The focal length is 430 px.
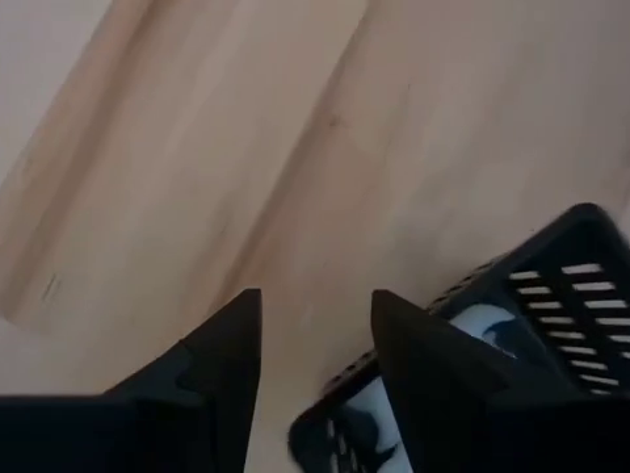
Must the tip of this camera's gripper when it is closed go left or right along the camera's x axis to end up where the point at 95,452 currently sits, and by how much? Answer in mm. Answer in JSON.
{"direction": "left", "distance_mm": 21}

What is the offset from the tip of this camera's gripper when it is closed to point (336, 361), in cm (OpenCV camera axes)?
(0.6, 2.9, 5.7)

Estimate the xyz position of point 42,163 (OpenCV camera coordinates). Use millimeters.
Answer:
(-105, -28, 156)

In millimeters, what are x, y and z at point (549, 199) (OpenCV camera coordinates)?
(99, -16, 186)

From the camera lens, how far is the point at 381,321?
0.10 meters

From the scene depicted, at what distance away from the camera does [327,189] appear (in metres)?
0.17

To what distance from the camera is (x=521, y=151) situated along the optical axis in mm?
186

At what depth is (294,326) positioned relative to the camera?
0.17m

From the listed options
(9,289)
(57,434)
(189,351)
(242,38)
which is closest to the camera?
(57,434)

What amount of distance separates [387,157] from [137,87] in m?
0.10

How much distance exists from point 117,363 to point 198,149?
0.288 feet

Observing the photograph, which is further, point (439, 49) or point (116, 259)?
point (439, 49)

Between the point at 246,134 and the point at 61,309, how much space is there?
0.10 m

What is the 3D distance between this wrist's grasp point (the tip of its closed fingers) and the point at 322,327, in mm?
59

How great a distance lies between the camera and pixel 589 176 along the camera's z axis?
0.623 ft

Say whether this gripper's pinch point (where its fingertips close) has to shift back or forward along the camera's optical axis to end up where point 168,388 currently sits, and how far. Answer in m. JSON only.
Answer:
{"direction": "back", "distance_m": 0.052}

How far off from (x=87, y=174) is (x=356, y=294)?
0.378 feet

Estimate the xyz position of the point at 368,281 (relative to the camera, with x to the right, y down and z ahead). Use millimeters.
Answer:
(21, 18, 171)

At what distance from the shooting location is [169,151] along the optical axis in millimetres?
164

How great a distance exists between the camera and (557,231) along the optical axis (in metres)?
0.12

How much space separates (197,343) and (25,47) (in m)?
0.16

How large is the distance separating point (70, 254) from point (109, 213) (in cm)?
2.1

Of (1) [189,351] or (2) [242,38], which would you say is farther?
(2) [242,38]

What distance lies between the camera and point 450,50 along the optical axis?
18.5 cm

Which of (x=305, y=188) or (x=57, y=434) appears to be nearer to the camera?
(x=57, y=434)

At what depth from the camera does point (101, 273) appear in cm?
15.6

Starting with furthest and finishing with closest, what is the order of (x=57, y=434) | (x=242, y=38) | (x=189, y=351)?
1. (x=242, y=38)
2. (x=189, y=351)
3. (x=57, y=434)
